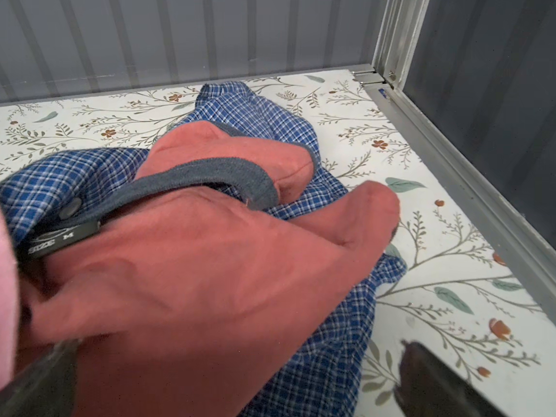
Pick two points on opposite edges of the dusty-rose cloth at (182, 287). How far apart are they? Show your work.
True size: about 9.7 cm
Edge pixels: (112, 220), (273, 374)
Apparent size = sqrt((273 - 112)^2 + (374 - 220)^2) = 223 px
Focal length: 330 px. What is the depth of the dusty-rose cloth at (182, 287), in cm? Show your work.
Depth = focal length * true size / apparent size = 330 * 9.7 / 223 = 14.4 cm
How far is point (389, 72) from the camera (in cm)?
47.3
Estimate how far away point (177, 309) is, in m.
0.137
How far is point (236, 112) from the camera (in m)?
0.254
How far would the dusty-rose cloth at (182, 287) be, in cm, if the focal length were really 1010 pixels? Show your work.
Depth = focal length * true size / apparent size = 1010 * 9.7 / 223 = 43.9 cm
